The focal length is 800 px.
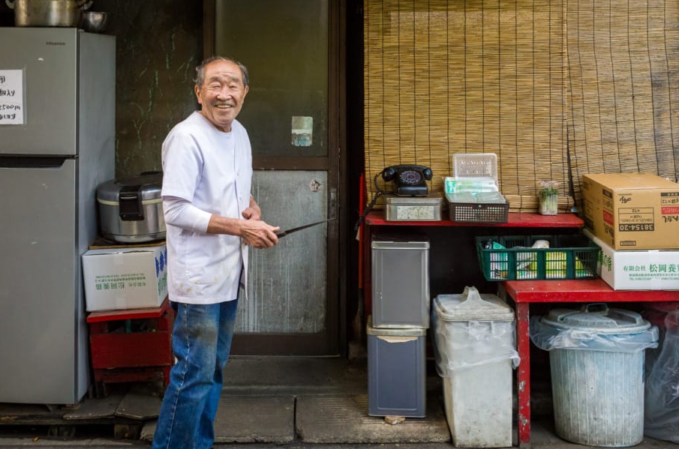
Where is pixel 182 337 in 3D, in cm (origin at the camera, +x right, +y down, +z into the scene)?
(-76, 55, 392)

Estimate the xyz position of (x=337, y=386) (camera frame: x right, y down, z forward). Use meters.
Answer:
(-0.01, 1.10, 5.43)

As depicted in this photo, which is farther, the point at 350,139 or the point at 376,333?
the point at 350,139

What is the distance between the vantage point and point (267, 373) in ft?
18.6

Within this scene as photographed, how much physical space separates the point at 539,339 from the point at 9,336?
3.18 meters

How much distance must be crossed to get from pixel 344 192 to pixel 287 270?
718mm

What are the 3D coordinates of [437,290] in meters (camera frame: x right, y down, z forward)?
(0.69, 0.47, 5.62)

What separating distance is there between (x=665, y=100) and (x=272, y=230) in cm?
296

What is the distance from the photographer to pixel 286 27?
573 centimetres

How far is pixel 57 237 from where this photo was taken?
487cm

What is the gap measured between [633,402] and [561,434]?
0.47 metres

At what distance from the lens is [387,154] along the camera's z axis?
17.5ft

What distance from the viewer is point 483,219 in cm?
477

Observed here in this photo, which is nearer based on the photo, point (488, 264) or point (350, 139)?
point (488, 264)

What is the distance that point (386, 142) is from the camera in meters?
5.32

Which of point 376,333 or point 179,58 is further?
point 179,58

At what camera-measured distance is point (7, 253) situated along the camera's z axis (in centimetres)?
488

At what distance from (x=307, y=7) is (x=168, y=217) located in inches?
98.2

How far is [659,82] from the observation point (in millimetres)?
5224

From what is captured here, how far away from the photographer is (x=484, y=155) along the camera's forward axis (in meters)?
5.25

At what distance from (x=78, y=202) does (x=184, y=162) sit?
1.38 meters
